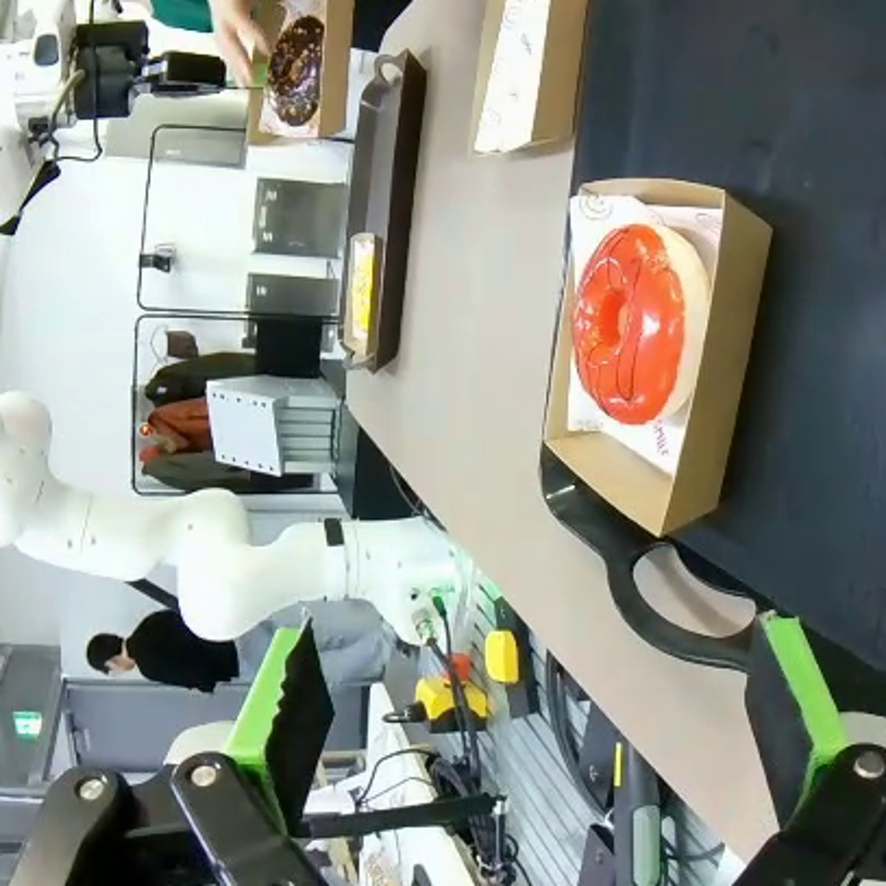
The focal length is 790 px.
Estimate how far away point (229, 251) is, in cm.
403.0
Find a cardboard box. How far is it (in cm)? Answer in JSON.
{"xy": [654, 499], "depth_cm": 34.4}
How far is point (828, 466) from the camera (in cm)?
28.2
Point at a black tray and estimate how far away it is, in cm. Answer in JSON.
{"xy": [813, 44], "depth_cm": 28.2}
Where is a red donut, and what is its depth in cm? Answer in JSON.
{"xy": [643, 284], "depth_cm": 34.2}
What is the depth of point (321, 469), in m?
2.146
